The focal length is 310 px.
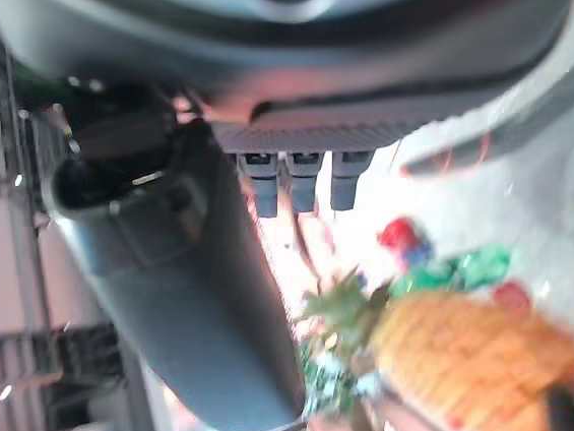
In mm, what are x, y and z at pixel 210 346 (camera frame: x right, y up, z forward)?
(-19, -31, 71)

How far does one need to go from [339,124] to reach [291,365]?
0.07m

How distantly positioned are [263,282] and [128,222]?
0.04 meters

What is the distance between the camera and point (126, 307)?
60 mm

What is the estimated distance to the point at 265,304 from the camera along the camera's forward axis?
0.08 meters

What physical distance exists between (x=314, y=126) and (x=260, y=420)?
9.1cm

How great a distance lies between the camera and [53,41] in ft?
0.14

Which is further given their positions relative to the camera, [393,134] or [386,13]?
[393,134]

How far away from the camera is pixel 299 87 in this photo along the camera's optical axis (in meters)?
0.06

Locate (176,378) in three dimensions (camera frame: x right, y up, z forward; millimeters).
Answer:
(-29, -42, 75)

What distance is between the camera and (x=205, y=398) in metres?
0.08

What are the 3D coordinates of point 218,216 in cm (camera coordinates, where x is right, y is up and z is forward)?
(-1.4, 0.0, 6.1)

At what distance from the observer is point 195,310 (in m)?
0.06

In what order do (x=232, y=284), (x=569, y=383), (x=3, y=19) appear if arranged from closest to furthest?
(x=3, y=19) < (x=232, y=284) < (x=569, y=383)

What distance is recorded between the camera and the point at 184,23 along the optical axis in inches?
1.85

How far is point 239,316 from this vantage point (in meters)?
0.07

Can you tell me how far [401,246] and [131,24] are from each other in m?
0.75

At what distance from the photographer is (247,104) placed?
0.06 m

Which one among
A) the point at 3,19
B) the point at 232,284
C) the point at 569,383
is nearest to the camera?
the point at 3,19

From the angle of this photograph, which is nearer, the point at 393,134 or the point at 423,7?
the point at 423,7

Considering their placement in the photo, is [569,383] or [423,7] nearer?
[423,7]

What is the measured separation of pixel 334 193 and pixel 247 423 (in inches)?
4.07
